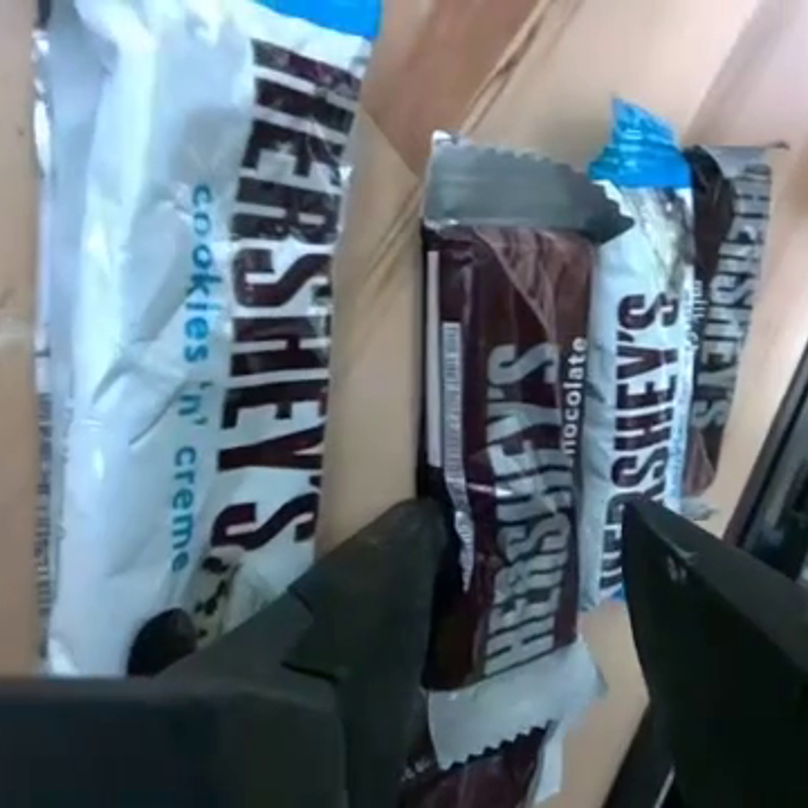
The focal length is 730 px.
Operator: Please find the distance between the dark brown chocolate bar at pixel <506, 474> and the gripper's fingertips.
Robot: My estimate: 10 millimeters.
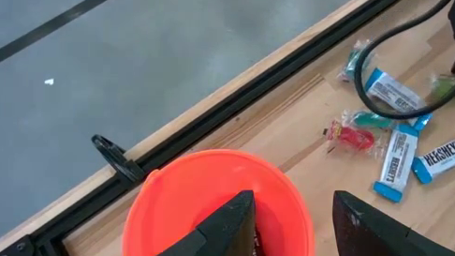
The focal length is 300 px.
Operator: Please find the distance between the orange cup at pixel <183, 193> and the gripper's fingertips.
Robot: My estimate: 181 millimeters.
